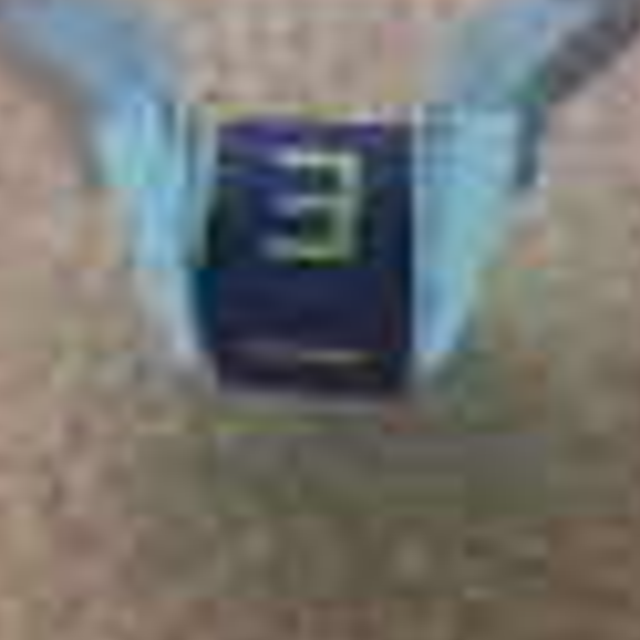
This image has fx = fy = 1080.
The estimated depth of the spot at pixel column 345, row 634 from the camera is 201 millimeters.
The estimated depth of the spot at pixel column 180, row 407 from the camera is 225 millimeters.
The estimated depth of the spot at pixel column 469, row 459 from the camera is 217 millimeters.
